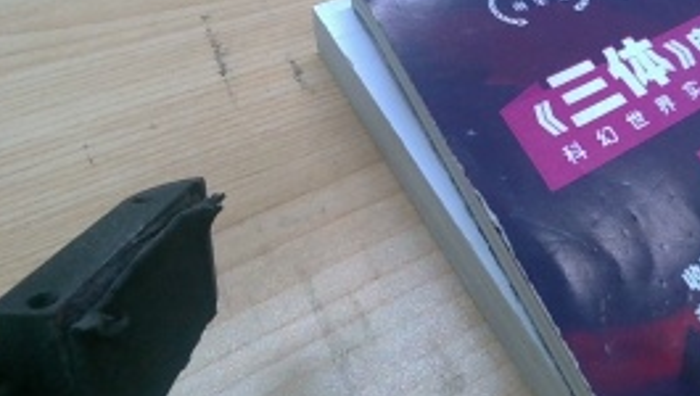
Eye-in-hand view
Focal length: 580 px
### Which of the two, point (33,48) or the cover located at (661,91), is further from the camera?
Point (33,48)

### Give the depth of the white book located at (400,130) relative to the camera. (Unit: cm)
~13.9 centimeters

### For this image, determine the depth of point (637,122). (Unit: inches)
~5.0 inches

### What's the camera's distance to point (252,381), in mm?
~131 millimeters

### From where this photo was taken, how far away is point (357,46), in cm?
~15.4 centimeters

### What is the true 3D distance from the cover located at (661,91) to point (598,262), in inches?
~2.0 inches

